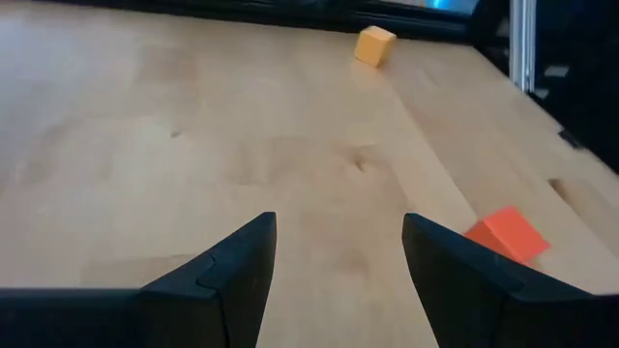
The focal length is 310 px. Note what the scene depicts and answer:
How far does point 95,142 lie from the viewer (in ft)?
0.650

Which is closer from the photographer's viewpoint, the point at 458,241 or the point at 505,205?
the point at 458,241

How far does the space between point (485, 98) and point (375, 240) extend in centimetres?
25.2

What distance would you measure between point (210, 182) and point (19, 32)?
9.00 inches

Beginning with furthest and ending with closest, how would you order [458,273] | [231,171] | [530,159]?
1. [530,159]
2. [231,171]
3. [458,273]

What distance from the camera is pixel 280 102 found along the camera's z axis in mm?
265

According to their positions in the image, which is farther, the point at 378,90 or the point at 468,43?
the point at 468,43

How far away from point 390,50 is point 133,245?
1.128 ft

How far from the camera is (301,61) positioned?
0.320 m

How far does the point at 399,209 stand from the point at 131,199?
0.165 m

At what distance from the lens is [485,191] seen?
23.9 cm

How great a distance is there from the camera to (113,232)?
0.161m

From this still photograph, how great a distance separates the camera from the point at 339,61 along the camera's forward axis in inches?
13.23

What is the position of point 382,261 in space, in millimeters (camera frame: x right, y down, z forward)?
(41, 49, 180)

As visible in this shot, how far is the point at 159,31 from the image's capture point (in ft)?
0.997

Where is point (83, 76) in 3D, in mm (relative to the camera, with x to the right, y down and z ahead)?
(-176, -77, 238)

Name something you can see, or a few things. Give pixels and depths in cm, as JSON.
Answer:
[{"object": "orange cube", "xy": [373, 45], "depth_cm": 32.9}, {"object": "red cube", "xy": [508, 235], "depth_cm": 17.3}]

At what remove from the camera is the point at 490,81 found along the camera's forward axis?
37.9 cm
